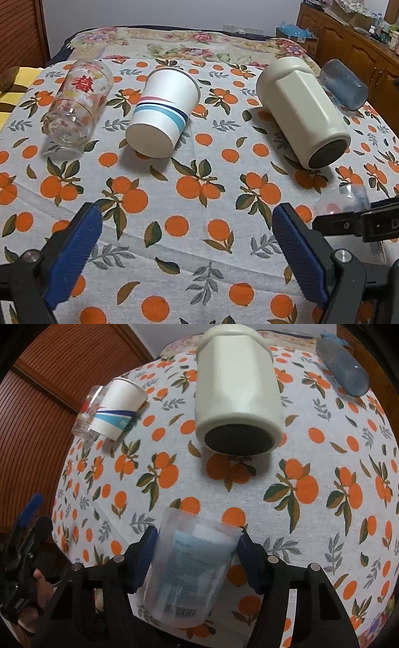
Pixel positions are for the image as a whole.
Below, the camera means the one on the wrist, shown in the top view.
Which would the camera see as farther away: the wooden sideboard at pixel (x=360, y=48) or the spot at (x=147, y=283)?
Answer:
The wooden sideboard at pixel (x=360, y=48)
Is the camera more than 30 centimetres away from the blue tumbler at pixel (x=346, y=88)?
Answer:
Yep
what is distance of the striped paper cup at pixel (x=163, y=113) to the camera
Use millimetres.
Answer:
About 224 millimetres
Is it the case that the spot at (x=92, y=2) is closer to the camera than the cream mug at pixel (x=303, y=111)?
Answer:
Nope
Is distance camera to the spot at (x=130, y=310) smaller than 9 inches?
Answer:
Yep
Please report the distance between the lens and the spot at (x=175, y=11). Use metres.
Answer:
About 1.798 metres
